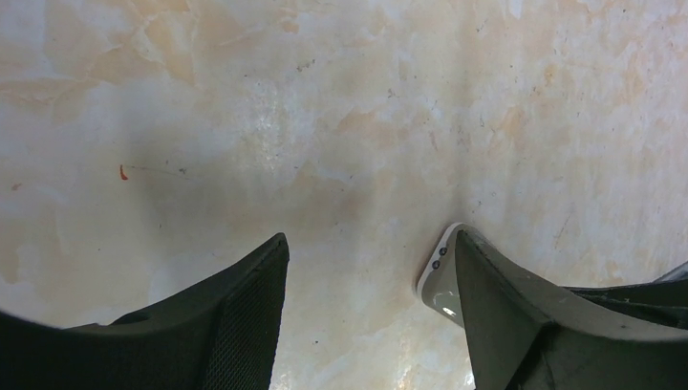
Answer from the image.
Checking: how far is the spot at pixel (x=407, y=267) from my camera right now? 217 millimeters
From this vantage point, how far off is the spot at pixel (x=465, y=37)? 211 millimeters
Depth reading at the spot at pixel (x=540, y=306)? 80 millimeters
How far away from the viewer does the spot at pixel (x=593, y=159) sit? 309 millimeters
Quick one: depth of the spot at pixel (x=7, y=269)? 127 millimeters
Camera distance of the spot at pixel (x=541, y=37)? 246 millimeters
